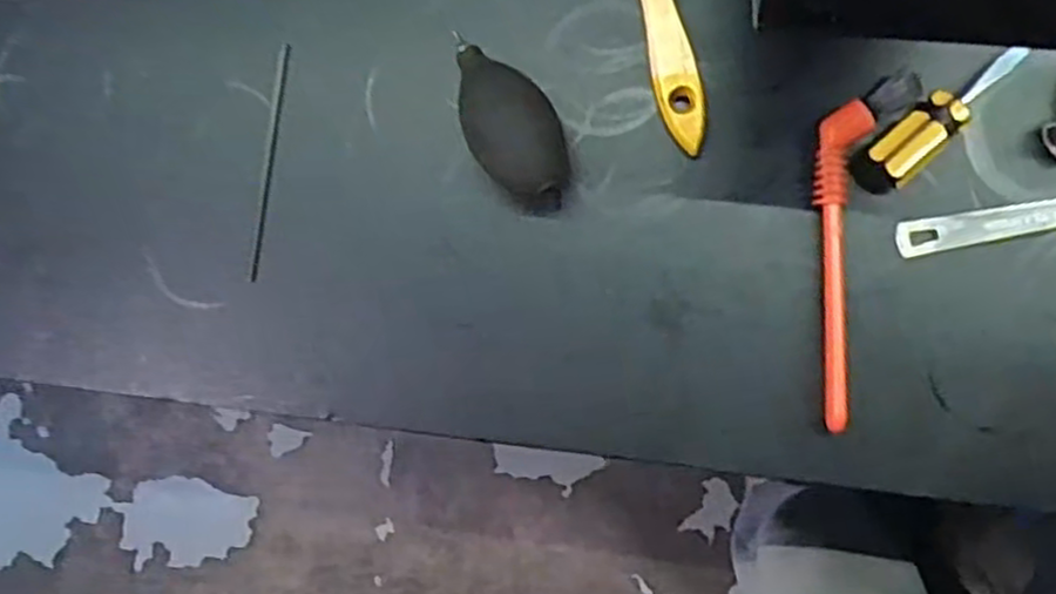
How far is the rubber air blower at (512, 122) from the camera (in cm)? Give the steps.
Edges: (453, 34), (570, 184)
True span across the line of sight ≈ 8.8 cm
Span in pixels = √((570 - 453)² + (184 - 34)²) = 190 px
Focal length ≈ 840 px
Distance from the camera = focal length × true span / span in pixels = 840 × 8.8 / 190 = 38.9 cm
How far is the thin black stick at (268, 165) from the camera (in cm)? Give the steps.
Edges: (286, 42), (251, 281)
True span across the line of sight ≈ 12.1 cm
Span in pixels = √((286 - 251)² + (281 - 42)²) = 242 px
Distance from the camera = focal length × true span / span in pixels = 840 × 12.1 / 242 = 42.0 cm
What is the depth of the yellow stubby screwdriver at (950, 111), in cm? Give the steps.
Edges: (860, 186), (1026, 48)
True span across the line of sight ≈ 9.4 cm
Span in pixels = √((1026 - 860)² + (186 - 48)²) = 216 px
Distance from the camera = focal length × true span / span in pixels = 840 × 9.4 / 216 = 36.6 cm
